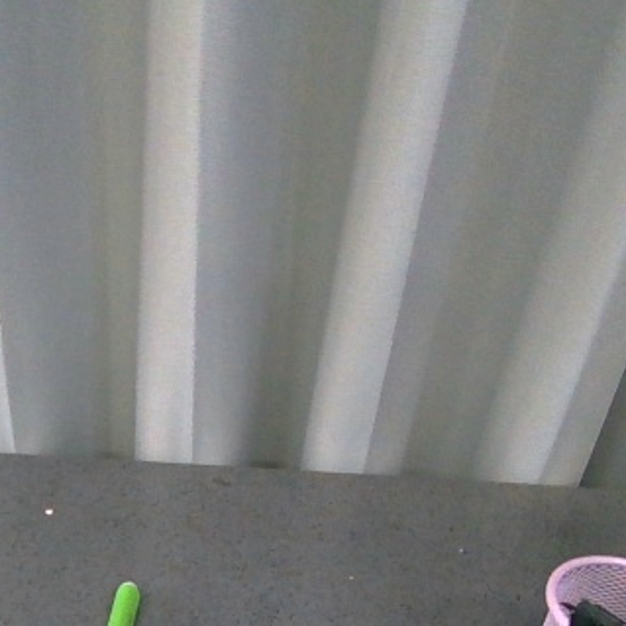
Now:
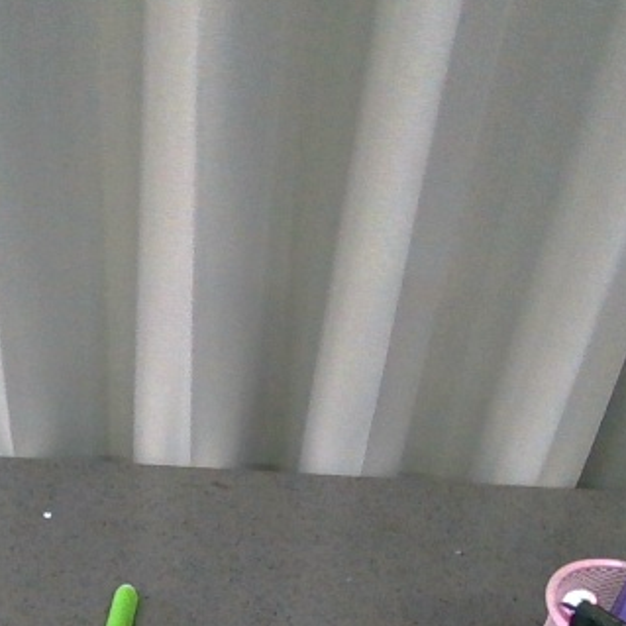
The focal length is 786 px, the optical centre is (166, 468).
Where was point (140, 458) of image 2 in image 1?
[142, 455]
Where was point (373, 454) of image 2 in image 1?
[376, 452]
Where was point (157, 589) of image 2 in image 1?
[159, 587]
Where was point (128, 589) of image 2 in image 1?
[130, 587]
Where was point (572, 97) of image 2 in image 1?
[577, 93]
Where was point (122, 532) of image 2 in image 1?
[124, 530]
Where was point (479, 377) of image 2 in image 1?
[482, 375]
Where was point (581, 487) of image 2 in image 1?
[585, 486]
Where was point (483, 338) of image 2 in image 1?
[487, 336]
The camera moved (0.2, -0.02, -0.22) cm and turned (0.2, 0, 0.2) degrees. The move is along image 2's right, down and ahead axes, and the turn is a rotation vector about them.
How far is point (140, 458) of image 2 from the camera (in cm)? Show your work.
In image 1: (142, 455)
Lens distortion: small
Corrected for the turn = (142, 455) rotated by (-0.2, 0, -0.2) degrees = (142, 458)
Disparity in x = 142 - 140 = 2 px, too small to triangulate
Depth by eye ~ 68.7 cm
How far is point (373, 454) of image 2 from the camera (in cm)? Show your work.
In image 1: (376, 452)
Lens distortion: small
Corrected for the turn = (376, 452) rotated by (-0.2, 0, -0.2) degrees = (376, 454)
Disparity in x = 376 - 373 = 3 px, too small to triangulate
Depth by eye ~ 66.2 cm
